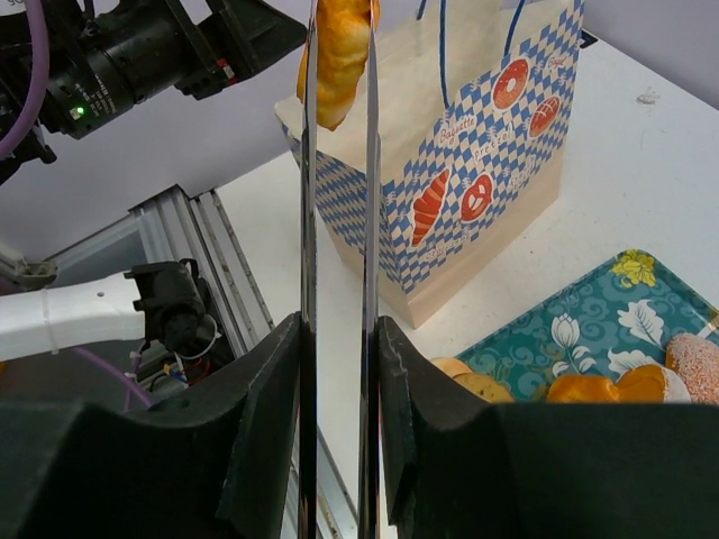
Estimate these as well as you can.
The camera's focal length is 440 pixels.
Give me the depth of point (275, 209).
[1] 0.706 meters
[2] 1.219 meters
[1]
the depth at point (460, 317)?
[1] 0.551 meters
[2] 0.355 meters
[1]
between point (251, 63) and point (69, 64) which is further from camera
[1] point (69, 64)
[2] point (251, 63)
[2]
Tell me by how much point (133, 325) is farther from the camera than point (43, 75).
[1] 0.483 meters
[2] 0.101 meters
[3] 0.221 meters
[3]
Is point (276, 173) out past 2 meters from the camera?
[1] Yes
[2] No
[2]
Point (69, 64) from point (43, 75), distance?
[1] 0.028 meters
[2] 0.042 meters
[2]
